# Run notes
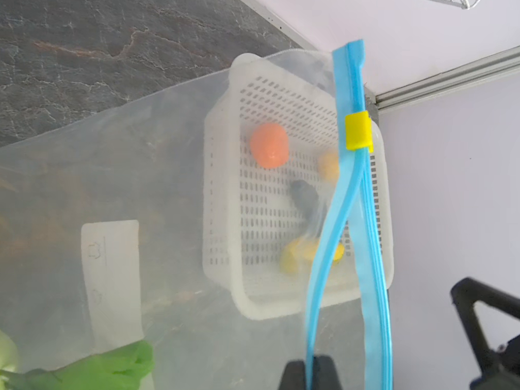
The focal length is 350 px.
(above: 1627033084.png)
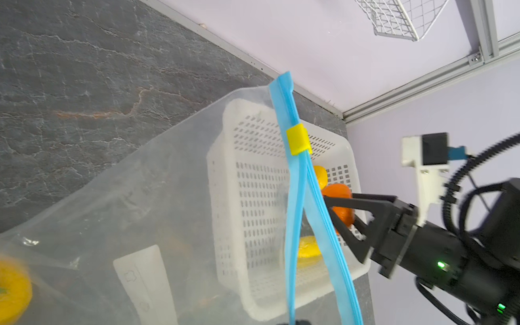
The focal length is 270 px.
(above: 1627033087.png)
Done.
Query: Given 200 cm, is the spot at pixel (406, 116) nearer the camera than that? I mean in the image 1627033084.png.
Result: yes
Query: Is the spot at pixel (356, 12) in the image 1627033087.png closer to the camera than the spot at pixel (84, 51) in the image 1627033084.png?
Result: no
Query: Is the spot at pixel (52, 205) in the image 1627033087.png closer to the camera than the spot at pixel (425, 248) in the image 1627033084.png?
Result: yes
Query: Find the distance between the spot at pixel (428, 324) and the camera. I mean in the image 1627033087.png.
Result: 64.6 cm
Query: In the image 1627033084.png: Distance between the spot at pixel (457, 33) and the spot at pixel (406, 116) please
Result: 23.8 cm
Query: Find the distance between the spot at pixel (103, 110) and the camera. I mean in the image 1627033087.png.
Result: 35.2 cm
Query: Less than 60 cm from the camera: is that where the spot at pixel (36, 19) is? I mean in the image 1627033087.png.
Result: yes
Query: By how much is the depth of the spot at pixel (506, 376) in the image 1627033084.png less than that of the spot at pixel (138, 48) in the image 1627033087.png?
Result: 27.4 cm
